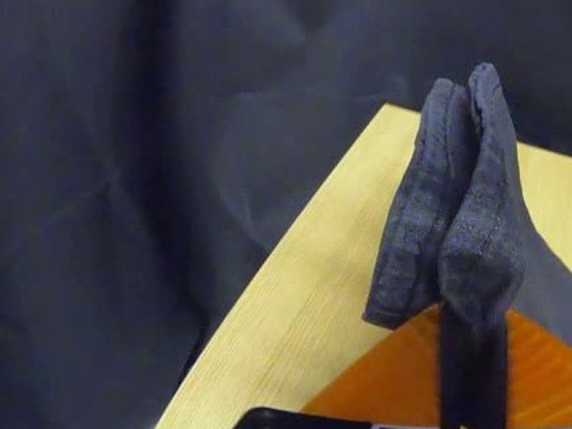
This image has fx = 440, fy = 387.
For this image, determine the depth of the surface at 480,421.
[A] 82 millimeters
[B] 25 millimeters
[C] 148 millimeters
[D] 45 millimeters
A

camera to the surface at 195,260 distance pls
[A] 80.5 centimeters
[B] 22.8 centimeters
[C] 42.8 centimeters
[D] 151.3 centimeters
A

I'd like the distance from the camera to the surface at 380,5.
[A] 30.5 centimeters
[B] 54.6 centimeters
B

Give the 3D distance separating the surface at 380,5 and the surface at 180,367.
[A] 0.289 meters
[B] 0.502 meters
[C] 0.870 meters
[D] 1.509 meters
C

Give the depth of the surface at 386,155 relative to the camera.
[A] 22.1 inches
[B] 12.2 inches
A

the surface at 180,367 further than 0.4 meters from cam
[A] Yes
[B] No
A

